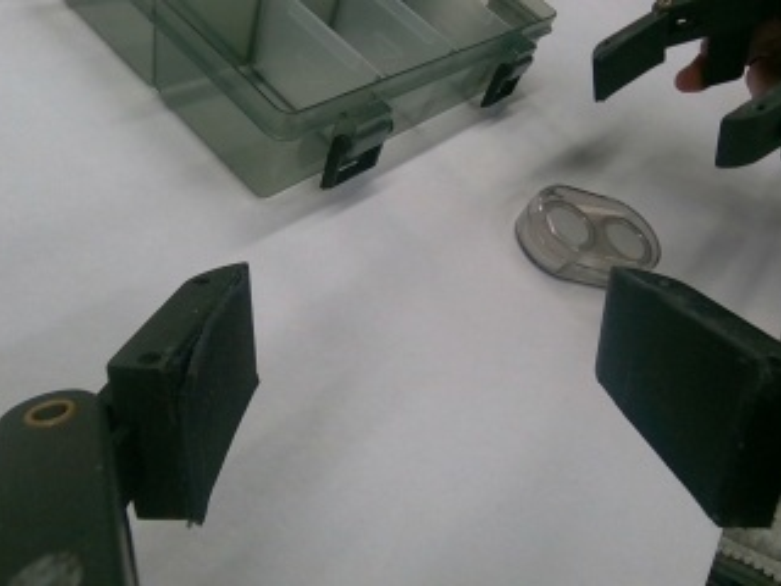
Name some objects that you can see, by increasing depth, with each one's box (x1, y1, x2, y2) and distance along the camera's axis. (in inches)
1. clear plastic case: [515, 186, 661, 288], 8.6 in
2. clear plastic case: [68, 0, 554, 195], 8.8 in

